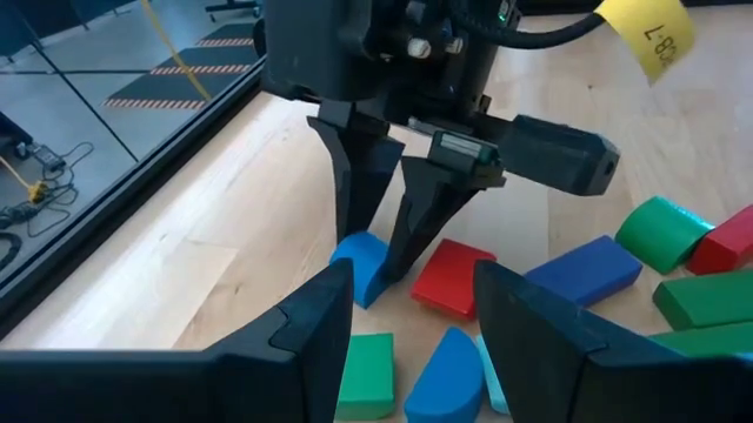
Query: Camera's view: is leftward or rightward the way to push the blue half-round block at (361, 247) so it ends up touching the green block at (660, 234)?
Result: rightward
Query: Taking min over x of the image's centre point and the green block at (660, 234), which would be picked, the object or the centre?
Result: the centre
